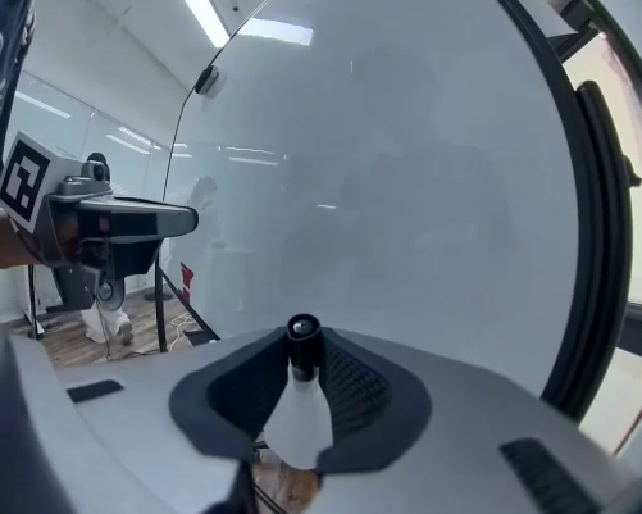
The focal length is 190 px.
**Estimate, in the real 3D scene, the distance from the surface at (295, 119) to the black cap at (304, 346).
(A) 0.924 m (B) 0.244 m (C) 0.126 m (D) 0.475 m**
B

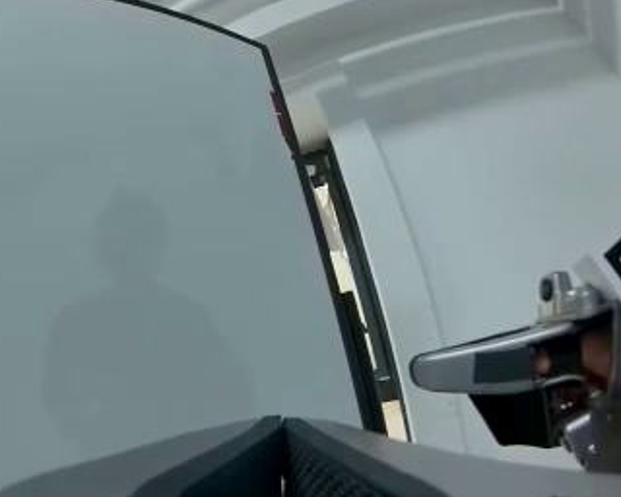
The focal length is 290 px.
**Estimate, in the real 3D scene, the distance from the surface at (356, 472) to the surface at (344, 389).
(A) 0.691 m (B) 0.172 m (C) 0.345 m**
C

